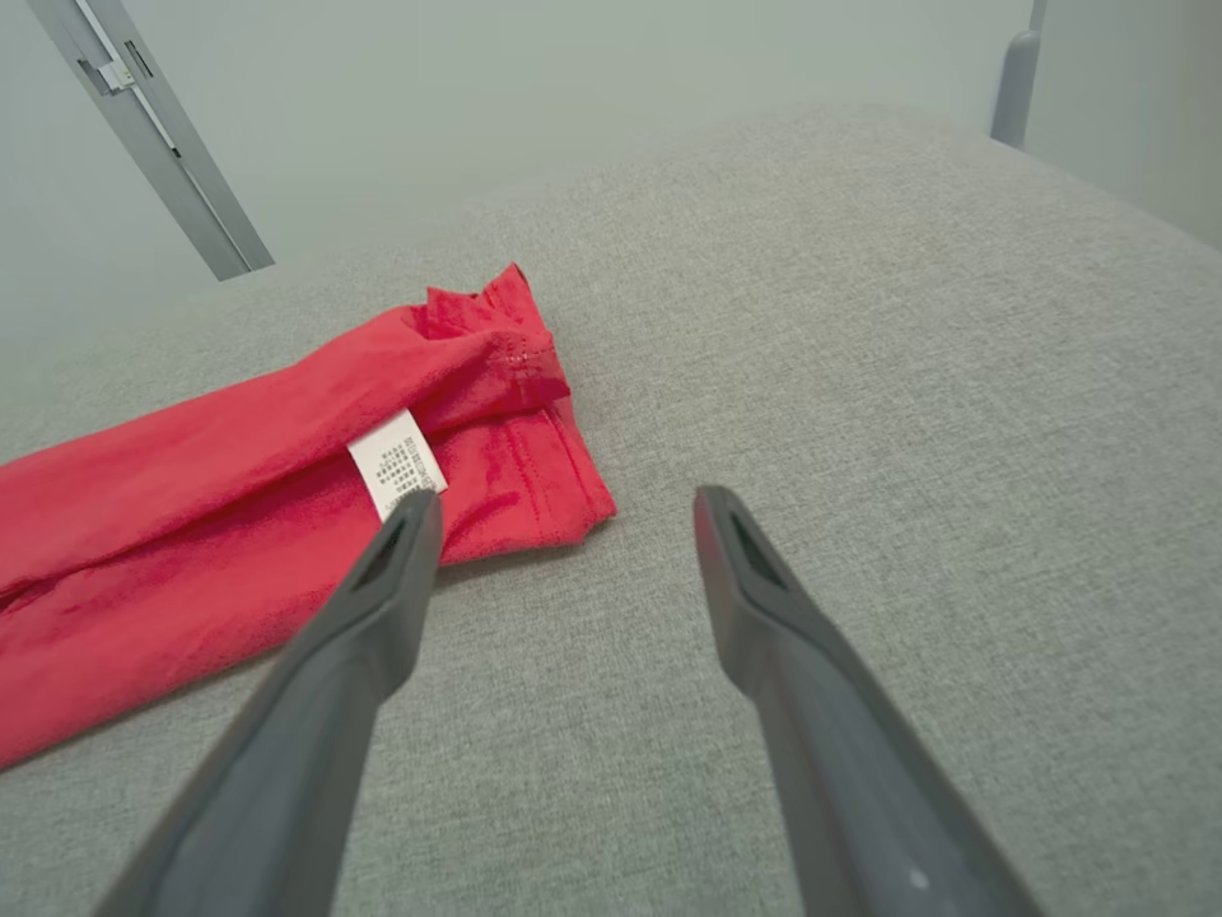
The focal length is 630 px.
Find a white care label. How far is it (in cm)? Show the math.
Pixel: (392, 454)
Edge pixels: (363, 478), (428, 448)
Size in the image = √((428 - 363)² + (478 - 448)²) = 72 px
Real size ≈ 2.5 cm
Depth = focal length · real size / size in the image = 630 · 2.5 / 72 = 21.9 cm
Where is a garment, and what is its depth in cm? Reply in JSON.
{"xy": [59, 581], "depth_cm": 22.8}
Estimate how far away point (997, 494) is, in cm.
18.5
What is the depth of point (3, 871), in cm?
18.3
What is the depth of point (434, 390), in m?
0.219
